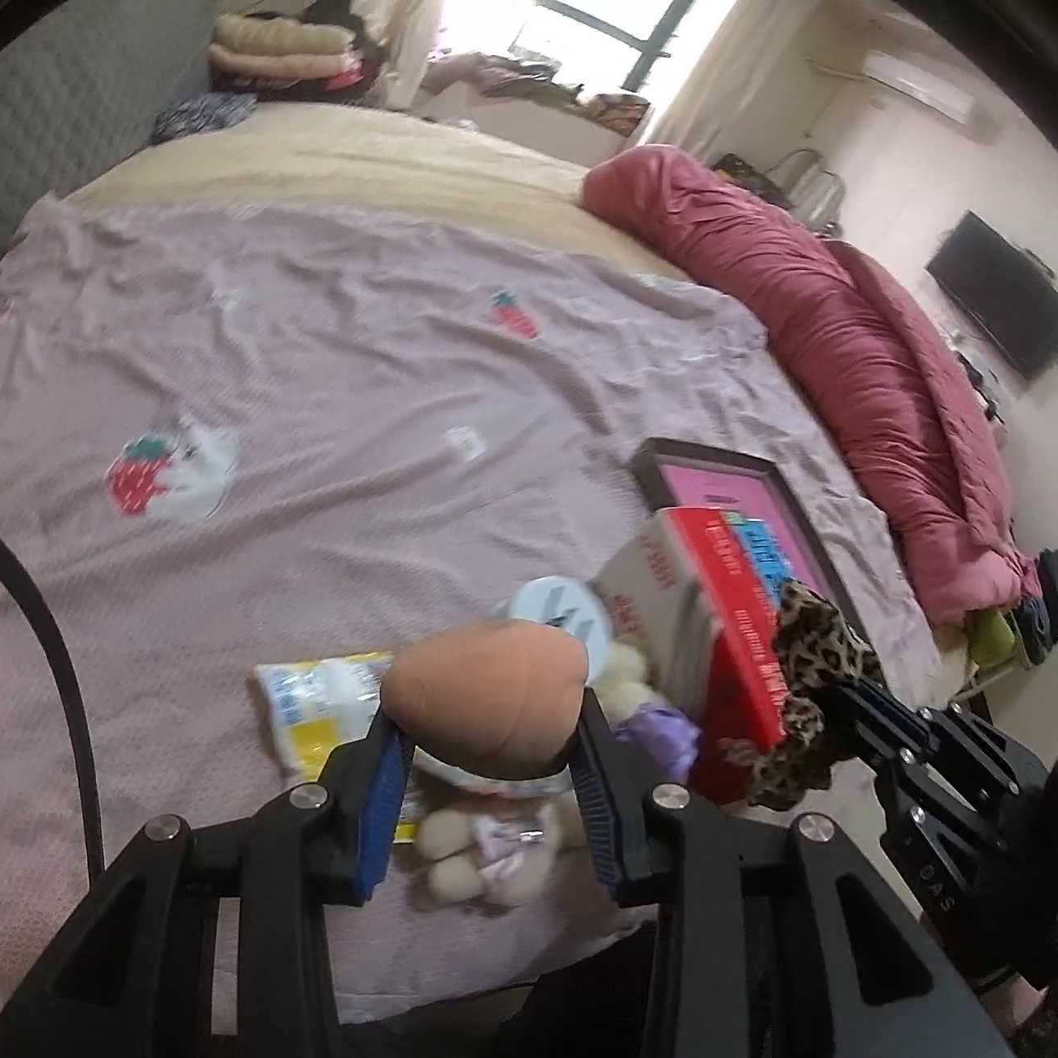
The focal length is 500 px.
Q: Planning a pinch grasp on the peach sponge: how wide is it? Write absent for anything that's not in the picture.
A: 4.2 cm
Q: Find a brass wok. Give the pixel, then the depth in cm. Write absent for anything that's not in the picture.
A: absent
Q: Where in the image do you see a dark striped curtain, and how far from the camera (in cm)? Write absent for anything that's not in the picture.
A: absent
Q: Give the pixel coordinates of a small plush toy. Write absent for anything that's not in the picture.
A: column 491, row 847
